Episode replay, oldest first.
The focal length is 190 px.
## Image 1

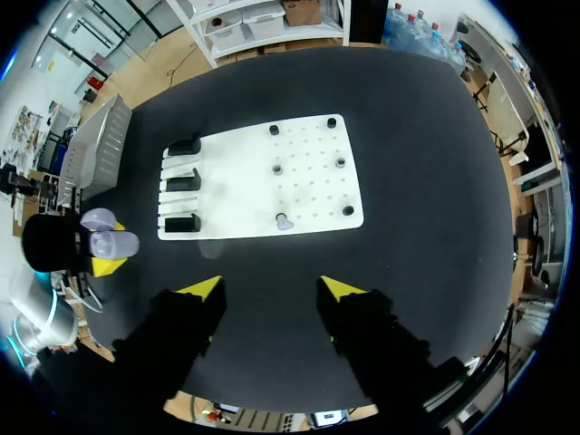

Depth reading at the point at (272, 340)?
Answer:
21.9 cm
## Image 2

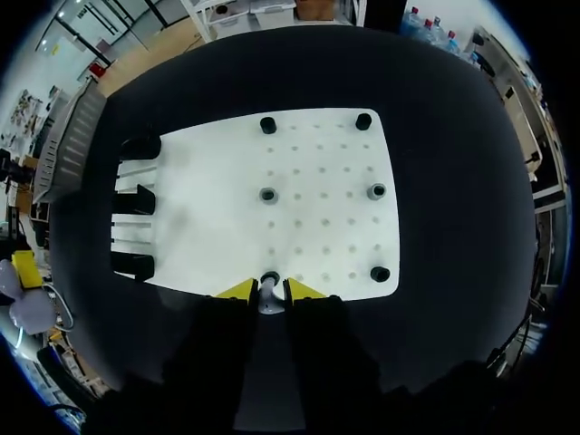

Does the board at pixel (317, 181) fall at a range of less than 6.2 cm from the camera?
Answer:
Nope
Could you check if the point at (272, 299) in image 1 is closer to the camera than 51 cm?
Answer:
Yep
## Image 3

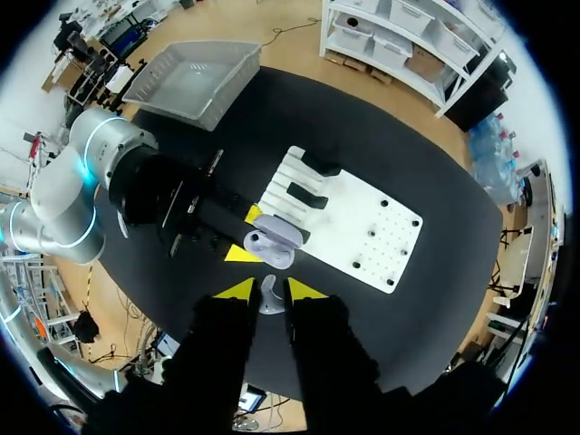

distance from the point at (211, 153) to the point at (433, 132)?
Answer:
161.3 cm
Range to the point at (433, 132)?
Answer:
104.9 cm
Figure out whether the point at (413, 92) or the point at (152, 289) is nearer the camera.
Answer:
The point at (152, 289)
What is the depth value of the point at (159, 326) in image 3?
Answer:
32.4 cm
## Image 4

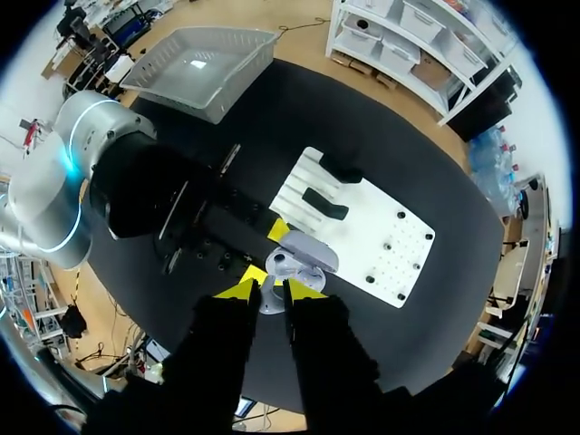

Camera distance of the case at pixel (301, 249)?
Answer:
13.3 cm
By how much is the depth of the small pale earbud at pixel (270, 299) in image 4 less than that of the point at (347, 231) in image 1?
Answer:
12.1 cm
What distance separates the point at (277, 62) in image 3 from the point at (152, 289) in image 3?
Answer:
170.0 cm
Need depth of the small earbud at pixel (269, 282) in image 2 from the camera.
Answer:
11.1 cm
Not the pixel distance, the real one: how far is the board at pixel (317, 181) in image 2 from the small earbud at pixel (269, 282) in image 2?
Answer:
8.0 cm
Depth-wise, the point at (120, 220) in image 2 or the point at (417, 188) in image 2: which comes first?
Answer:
The point at (417, 188) in image 2
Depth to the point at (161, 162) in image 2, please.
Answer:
16.5 cm
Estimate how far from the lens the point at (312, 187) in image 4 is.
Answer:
29.2 cm
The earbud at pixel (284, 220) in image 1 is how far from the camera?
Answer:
20.2 cm
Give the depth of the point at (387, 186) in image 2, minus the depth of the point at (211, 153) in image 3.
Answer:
-22.2 cm
